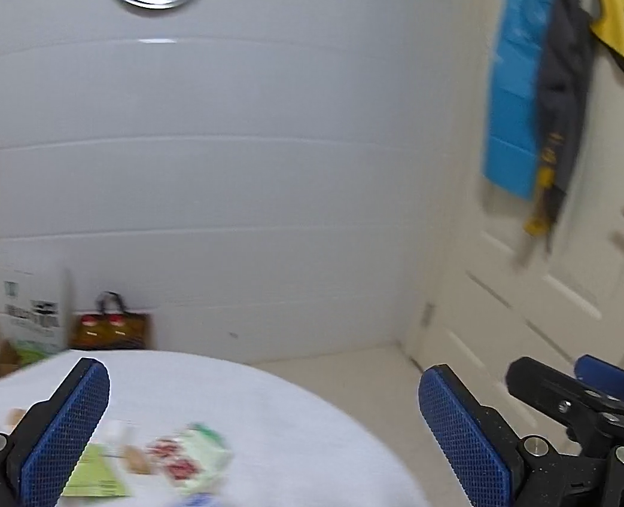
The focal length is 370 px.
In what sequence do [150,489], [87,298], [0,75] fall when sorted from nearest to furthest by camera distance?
[150,489] → [0,75] → [87,298]

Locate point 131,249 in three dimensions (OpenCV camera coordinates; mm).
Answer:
(-548, -12, 1040)

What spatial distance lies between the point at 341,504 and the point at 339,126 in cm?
92.4

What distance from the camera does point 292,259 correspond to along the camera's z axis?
112.0 centimetres

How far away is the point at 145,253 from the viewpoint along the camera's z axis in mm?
1053

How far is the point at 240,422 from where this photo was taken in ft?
1.252

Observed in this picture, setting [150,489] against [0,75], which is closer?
[150,489]

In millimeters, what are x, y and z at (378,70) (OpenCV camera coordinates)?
(204, -518, 958)

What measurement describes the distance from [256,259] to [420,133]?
2.043 ft

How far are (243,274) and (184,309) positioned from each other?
0.231 m

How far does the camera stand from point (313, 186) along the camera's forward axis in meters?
1.052

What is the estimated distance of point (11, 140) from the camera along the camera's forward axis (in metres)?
0.792

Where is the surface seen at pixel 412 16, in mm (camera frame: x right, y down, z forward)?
(323, -694, 911)

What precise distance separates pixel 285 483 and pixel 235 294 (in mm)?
862

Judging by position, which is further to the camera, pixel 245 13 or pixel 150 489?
pixel 245 13

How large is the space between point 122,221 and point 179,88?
430 mm

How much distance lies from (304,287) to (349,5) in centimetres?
86.7

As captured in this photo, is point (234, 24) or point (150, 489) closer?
point (150, 489)

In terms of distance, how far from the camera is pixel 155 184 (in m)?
0.988

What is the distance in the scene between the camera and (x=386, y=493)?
0.303 m

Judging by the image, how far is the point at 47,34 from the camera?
720 mm

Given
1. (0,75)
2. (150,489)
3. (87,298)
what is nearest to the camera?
(150,489)

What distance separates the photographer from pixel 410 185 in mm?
1083
